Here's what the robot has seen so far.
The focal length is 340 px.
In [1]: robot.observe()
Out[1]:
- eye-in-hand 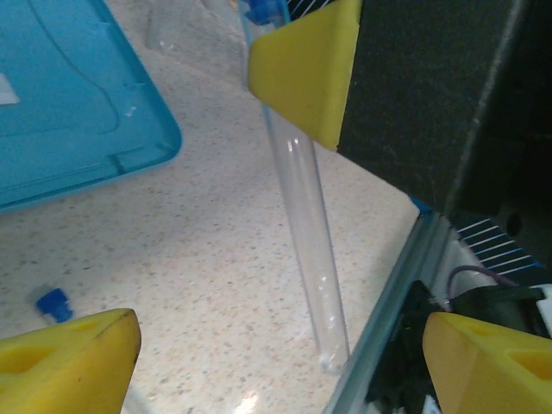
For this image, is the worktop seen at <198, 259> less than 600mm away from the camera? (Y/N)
Y
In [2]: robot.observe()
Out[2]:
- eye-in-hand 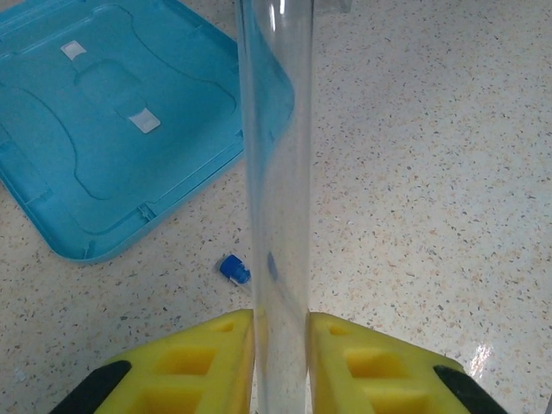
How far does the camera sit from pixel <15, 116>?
318mm
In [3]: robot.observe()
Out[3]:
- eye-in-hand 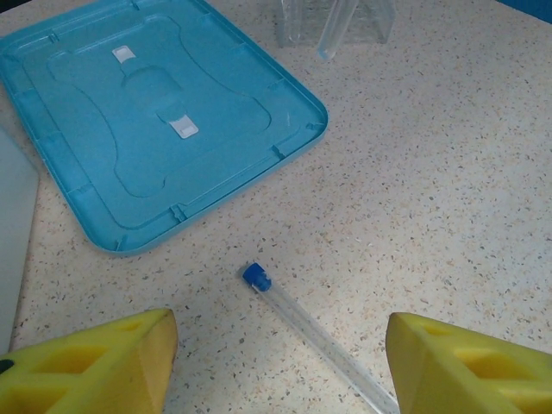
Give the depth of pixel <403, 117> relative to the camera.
348mm
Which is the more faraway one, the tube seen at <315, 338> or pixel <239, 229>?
pixel <239, 229>
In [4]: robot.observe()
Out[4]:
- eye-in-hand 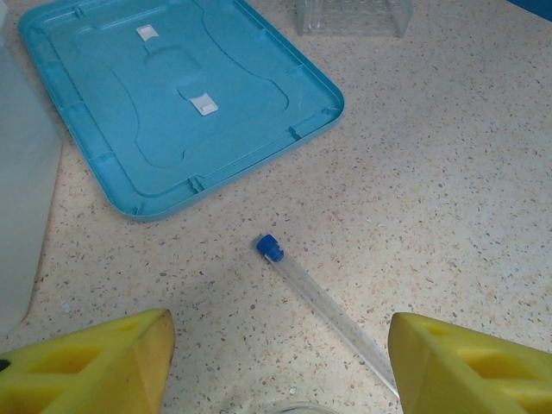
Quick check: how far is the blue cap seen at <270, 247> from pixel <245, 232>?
30mm
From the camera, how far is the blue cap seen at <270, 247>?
262mm
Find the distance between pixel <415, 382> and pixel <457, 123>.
340mm
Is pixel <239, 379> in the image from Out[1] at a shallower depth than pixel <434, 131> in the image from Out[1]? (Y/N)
N
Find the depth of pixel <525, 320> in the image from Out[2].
231mm
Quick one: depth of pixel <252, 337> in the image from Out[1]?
292mm
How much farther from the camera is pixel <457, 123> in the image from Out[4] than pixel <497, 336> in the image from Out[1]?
276mm
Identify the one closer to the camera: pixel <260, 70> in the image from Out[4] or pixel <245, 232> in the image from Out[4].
pixel <245, 232> in the image from Out[4]
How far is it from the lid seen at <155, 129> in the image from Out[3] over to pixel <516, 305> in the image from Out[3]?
346mm
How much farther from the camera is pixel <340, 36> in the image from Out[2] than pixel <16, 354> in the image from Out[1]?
300mm
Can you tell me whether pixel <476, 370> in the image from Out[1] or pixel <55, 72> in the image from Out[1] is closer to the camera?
pixel <476, 370> in the image from Out[1]
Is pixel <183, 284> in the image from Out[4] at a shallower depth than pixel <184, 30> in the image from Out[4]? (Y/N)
Y
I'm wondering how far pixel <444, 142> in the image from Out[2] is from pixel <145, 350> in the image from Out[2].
307mm
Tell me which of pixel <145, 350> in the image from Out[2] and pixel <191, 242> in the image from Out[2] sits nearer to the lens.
pixel <145, 350> in the image from Out[2]
